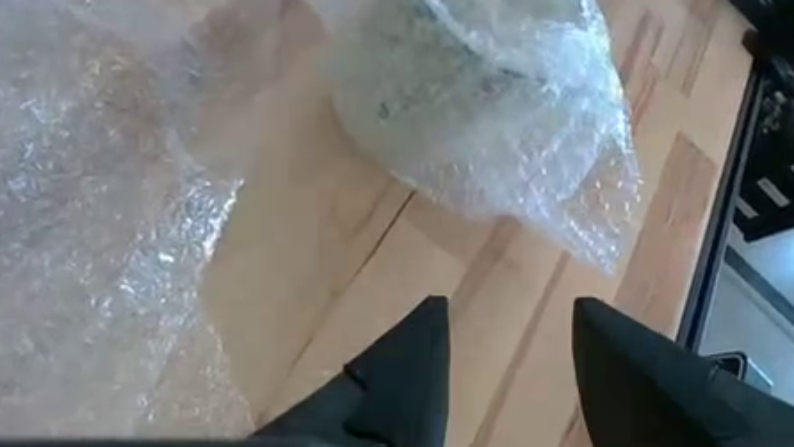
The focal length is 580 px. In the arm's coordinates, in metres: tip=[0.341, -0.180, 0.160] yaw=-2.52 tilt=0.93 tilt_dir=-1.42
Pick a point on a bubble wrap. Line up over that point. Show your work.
Bubble wrap: pixel (61, 207)
Where the gripper would land: (287, 421)
Offset right in the picture ≈ -0.096 m
Offset up in the picture ≈ 0.071 m
Picture right, in the arm's axes = (cos(yaw), sin(yaw)) = (cos(-2.52), sin(-2.52)) = (-0.813, -0.582)
Picture up, in the arm's axes = (-sin(yaw), cos(yaw)) = (0.582, -0.813)
Move = offset right × picture right + offset up × picture up = -0.096 × (-0.813, -0.582) + 0.071 × (0.582, -0.813) = (0.119, -0.002) m
Goal = tip + move = (0.341, -0.180) + (0.119, -0.002) = (0.460, -0.182) m
Length of the move = √(0.119² + (-0.002)²) = 0.119 m
Lined up already (within 0.02 m)? 0.119 ≥ 0.02, so no
